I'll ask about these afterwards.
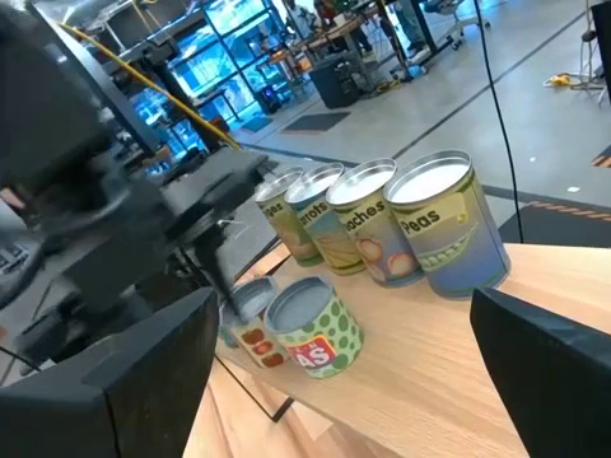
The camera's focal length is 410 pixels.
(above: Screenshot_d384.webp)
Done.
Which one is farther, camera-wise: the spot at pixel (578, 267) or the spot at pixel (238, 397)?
My answer is the spot at pixel (238, 397).
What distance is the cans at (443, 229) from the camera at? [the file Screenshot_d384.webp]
29.2 cm, roughly.
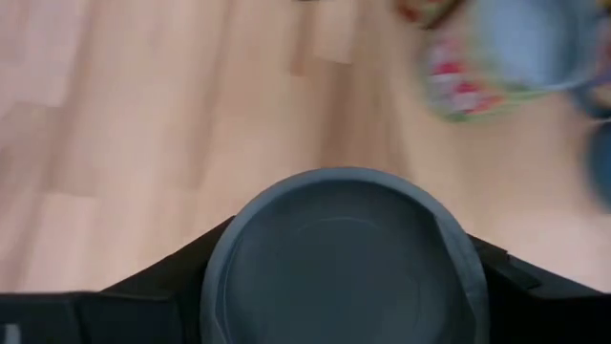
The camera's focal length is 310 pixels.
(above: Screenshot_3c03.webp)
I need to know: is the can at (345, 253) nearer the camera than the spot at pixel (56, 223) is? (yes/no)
Yes.
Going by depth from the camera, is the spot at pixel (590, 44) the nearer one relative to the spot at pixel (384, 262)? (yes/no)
No.
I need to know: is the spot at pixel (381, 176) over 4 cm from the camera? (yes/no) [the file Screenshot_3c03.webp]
Yes.
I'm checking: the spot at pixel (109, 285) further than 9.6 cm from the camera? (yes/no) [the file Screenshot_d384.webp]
Yes.
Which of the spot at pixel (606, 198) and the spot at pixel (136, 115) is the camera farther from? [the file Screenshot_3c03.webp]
The spot at pixel (136, 115).
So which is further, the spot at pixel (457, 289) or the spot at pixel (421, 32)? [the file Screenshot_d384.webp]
That would be the spot at pixel (421, 32).
